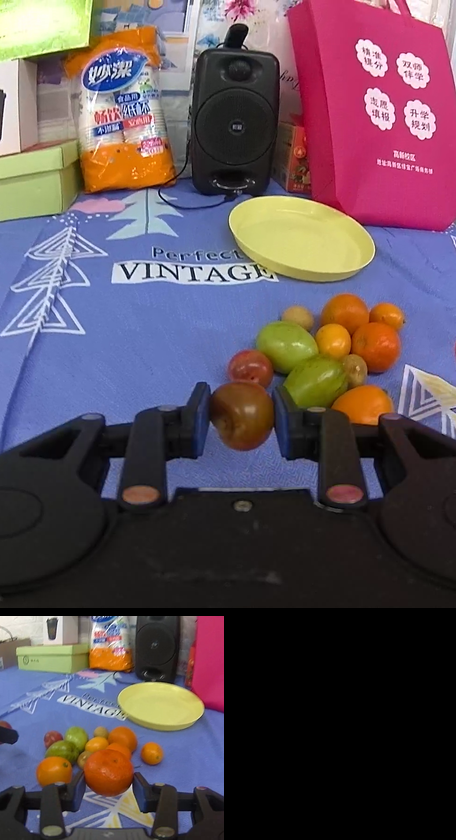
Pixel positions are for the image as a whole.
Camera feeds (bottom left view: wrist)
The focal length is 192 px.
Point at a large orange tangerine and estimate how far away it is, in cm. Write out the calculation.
Position in the image: (109, 772)
Opposite edges: (84, 772), (133, 772)
Size in pixels = 133 - 84 = 49 px
Actual size ≈ 3.4 cm
Depth = focal length * actual size / size in pixels = 192 * 3.4 / 49 = 13.3 cm
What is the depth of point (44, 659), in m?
0.625
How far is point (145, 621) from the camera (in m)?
0.466
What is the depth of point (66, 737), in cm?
28.2
